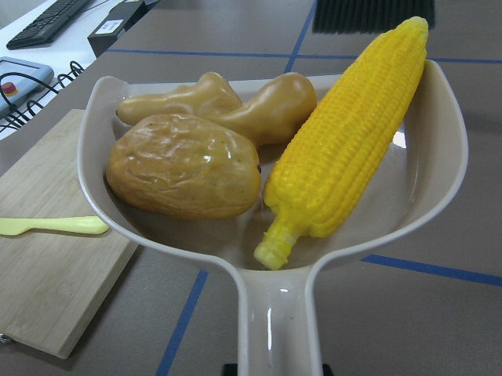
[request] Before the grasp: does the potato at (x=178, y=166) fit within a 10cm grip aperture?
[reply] Yes
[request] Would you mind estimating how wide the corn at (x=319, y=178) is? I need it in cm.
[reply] 4.2
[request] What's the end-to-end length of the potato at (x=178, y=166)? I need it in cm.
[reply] 7.6
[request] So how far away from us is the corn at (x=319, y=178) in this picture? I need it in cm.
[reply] 16.7
